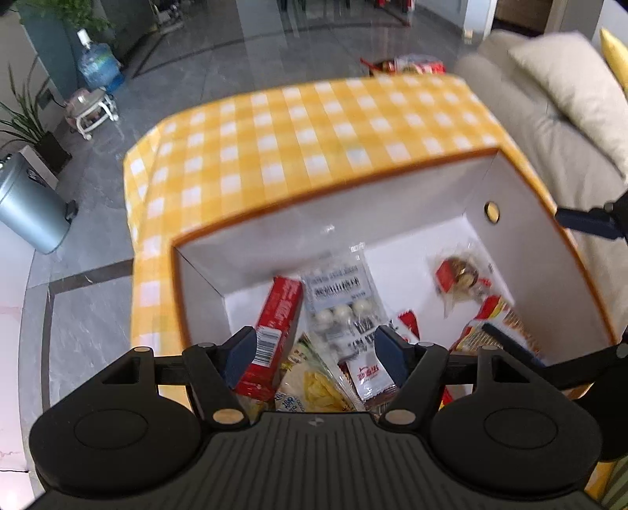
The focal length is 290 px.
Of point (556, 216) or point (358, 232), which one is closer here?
point (556, 216)

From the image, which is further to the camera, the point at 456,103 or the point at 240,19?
the point at 240,19

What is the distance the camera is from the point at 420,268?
0.947ft

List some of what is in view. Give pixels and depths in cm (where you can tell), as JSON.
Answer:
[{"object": "red carton", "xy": [277, 326], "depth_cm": 22.9}, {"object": "water bottle", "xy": [98, 65]}, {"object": "metal bin", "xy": [31, 208]}, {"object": "yellow checked tablecloth", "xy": [298, 130], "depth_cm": 39.1}, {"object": "small stool", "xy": [92, 110], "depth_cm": 108.3}, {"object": "beige sofa", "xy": [555, 142], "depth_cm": 42.2}]

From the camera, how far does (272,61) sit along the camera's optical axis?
130.8cm

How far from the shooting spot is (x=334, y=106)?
0.41 meters

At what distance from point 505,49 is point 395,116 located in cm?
50.6

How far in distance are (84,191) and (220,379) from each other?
1386 millimetres

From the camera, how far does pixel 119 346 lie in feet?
2.21

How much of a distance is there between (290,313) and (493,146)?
0.23 m

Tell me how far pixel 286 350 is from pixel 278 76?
140.4 centimetres

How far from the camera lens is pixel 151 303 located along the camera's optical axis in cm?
28.7

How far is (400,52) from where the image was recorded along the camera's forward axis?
1.33 m

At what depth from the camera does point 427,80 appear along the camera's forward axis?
1.489 feet

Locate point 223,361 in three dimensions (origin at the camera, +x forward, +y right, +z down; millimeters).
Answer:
(103, -35, 37)

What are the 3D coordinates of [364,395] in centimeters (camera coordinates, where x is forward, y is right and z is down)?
(19.9, 3.6, 9.7)

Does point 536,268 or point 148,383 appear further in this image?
point 536,268

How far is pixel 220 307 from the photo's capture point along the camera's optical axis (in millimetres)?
267
